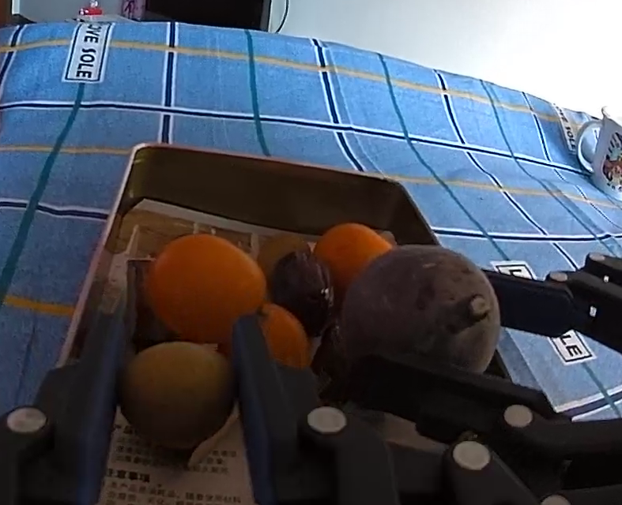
1. Tell me the distance between the camera and the small yellow-green round fruit at 176,393. Give it in centimetres.
9.9 cm
2. Estimate the true distance between the small yellow-green round fruit at 176,393 and the spot at 354,451. Give it in centimetres.
4.3 cm
3. Is it the spot at 395,30 or the spot at 133,46 that's closer to the camera?
the spot at 133,46
4. I need to know which of the spot at 446,354 and the spot at 2,179 is farther from the camera.
the spot at 2,179
5. Along the viewing direction, how far away is the spot at 48,493? Give it in centimetres.
6.0 cm
6. Find the distance between the spot at 354,451 and the camera. Give it in centimetres.
7.7 cm
